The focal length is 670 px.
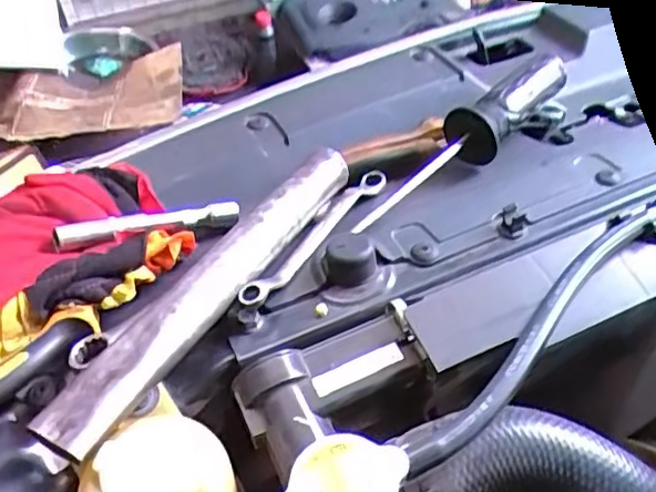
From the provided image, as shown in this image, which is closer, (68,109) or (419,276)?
(419,276)

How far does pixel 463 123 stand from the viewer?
477mm

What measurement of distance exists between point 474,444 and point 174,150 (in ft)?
1.166

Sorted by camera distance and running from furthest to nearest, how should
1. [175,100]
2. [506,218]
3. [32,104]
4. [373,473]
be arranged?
[175,100], [32,104], [506,218], [373,473]

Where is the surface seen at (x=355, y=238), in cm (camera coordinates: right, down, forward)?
(1.7, -0.4, 41.3)

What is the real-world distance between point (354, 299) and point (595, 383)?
0.482ft

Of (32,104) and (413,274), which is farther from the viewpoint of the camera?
(32,104)

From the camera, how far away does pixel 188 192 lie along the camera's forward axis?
1.506ft

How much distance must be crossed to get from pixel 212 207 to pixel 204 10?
1872 millimetres

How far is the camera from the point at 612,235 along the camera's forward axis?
0.378 m

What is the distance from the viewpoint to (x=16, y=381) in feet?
1.155

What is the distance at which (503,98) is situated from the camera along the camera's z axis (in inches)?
19.26

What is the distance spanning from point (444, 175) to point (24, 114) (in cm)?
156.2

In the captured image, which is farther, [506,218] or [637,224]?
[506,218]

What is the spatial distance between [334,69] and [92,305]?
0.313m

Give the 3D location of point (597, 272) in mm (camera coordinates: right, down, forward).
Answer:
(150, 15, 371)

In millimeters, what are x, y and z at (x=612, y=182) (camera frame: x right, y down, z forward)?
(193, -43, 452)

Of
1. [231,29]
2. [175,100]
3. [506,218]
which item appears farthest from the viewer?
[231,29]

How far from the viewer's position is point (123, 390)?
33.0 centimetres

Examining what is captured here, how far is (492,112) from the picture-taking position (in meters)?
0.477

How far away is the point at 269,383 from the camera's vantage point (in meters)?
0.338

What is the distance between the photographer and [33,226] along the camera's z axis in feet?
1.333

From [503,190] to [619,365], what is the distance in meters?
0.137
